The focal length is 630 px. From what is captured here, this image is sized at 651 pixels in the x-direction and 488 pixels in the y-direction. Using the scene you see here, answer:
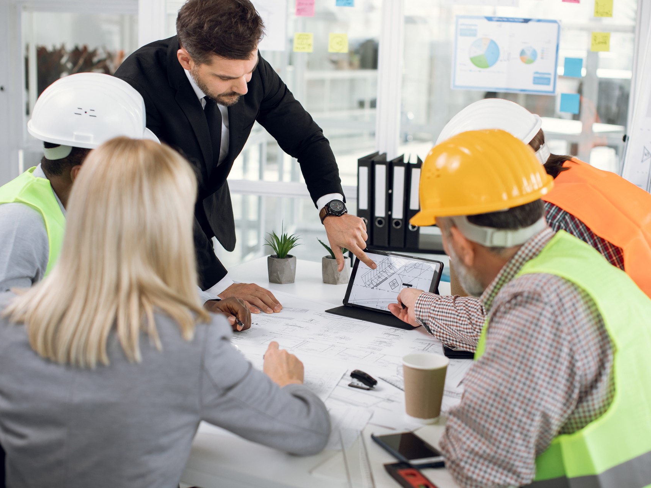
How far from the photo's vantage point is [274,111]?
2.47 m

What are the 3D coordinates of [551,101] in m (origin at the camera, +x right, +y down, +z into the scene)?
(1.15, -0.73, 3.20)

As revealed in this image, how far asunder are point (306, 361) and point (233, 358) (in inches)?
19.5

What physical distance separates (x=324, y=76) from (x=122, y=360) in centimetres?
360

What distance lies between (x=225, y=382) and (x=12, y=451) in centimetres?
36

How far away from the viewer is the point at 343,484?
40.3 inches

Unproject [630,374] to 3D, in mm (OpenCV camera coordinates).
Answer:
(470, 200, 964)

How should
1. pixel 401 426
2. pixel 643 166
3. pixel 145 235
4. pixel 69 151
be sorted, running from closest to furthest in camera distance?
pixel 145 235 < pixel 401 426 < pixel 69 151 < pixel 643 166

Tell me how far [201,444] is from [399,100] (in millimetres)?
2281

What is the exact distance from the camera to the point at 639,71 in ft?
9.56

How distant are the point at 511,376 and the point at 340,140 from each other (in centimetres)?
381

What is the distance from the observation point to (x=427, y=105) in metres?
3.87

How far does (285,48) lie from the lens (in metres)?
3.15

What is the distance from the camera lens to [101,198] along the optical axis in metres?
0.95

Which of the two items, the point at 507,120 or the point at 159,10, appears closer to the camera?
the point at 507,120

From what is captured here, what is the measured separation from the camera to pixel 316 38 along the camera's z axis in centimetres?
364

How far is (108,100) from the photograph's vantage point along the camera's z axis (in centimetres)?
156

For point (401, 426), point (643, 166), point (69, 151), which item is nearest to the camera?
point (401, 426)

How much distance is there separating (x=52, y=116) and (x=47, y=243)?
0.33 meters

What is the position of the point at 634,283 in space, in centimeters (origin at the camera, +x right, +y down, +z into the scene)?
(55, 7, 112)

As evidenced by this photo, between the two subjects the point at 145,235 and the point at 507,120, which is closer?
the point at 145,235

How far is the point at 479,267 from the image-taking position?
3.76ft

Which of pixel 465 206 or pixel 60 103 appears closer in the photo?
pixel 465 206
